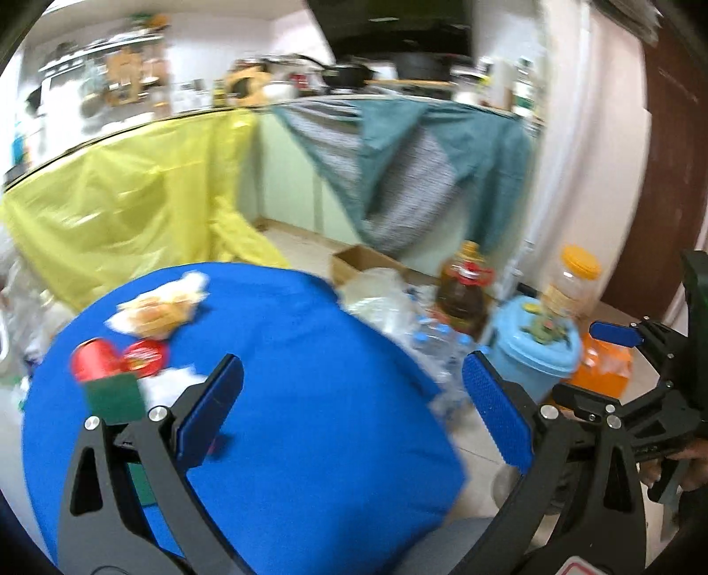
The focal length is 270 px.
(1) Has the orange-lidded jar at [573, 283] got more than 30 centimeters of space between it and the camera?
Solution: yep
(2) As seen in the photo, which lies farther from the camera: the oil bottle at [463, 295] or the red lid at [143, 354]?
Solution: My answer is the oil bottle.
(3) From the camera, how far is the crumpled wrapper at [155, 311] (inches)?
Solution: About 10.9 inches from the camera.
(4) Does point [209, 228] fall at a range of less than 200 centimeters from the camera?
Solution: yep
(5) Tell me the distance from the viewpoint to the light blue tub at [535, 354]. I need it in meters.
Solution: Roughly 0.527 meters from the viewpoint.
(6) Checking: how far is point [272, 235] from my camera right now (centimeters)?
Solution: It's about 152.2 centimeters away.
